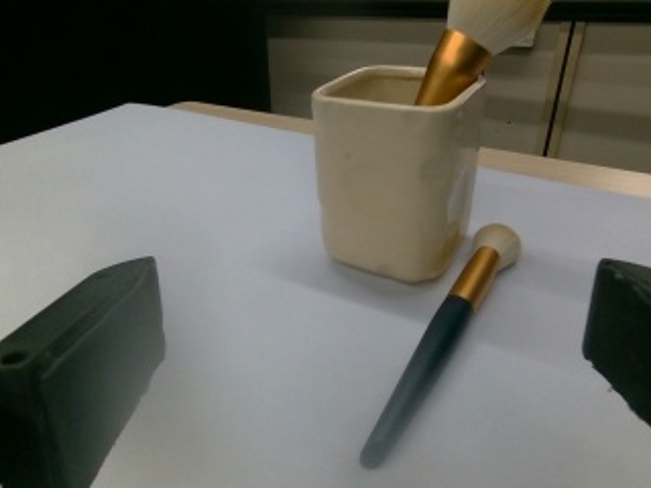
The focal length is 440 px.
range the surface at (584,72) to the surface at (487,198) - 1.168 m
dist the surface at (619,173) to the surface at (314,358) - 0.373 m
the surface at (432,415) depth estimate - 0.193 m
